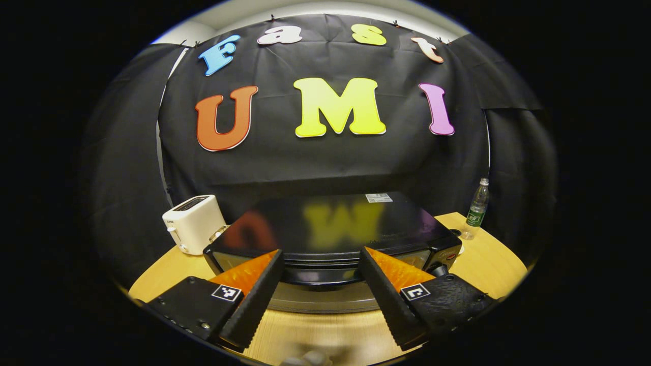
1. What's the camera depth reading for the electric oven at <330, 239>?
17.2 cm.
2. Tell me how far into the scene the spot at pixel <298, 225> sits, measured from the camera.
20.5 cm.
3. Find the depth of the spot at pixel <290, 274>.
13.2 cm.
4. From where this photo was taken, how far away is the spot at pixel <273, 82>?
46.1 cm.
